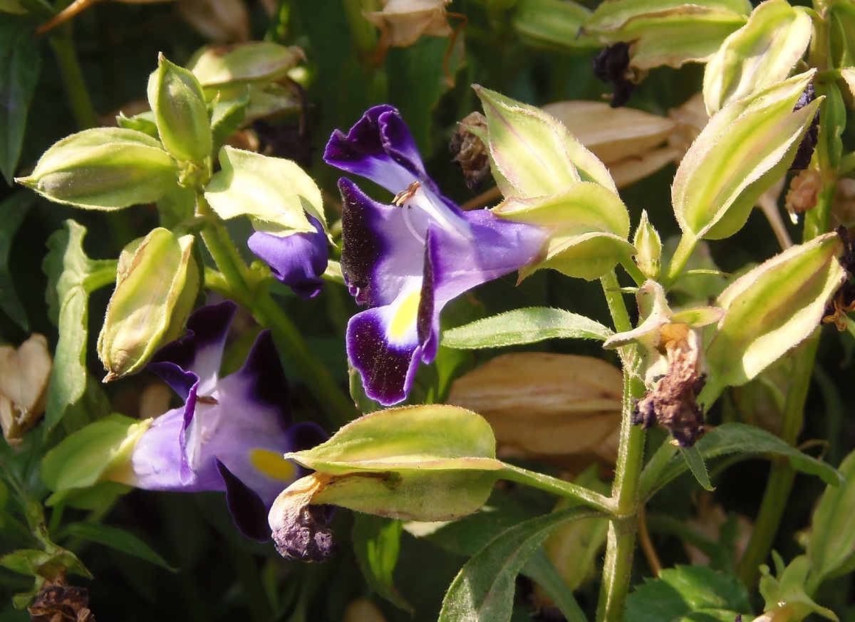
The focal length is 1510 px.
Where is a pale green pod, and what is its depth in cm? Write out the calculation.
Pixel: (739, 158)
Edge pixels: (683, 233), (811, 71)
Size in pixels = √((811 − 683)² + (233 − 71)²) = 206 px
Actual size ≈ 1.8 cm
Depth = focal length × actual size ÷ size in pixels = 1510 × 1.8 ÷ 206 = 13.2 cm
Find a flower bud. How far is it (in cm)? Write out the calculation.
Pixel: (104, 170)
Edge pixels: (17, 178), (176, 165)
Size in pixels = √((176 − 17)² + (178 − 165)²) = 160 px
Actual size ≈ 1.6 cm
Depth = focal length × actual size ÷ size in pixels = 1510 × 1.6 ÷ 160 = 15.1 cm
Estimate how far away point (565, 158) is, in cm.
13.9
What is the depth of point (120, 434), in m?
0.159
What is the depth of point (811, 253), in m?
0.131
